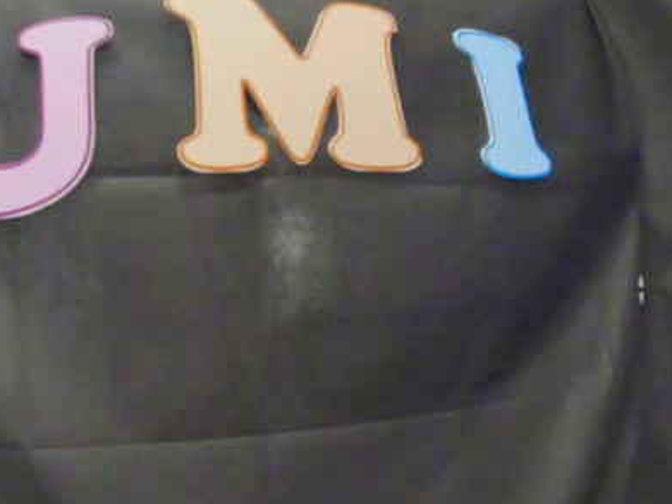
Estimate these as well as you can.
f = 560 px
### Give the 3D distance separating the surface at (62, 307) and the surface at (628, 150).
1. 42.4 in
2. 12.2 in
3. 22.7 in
1

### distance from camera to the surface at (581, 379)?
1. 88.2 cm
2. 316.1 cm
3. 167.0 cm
1

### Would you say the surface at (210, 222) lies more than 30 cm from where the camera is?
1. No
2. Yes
2

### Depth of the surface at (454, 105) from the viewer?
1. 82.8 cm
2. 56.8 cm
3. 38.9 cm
1

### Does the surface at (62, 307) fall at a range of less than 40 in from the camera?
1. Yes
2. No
1

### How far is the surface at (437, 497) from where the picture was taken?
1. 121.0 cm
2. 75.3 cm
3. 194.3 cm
2

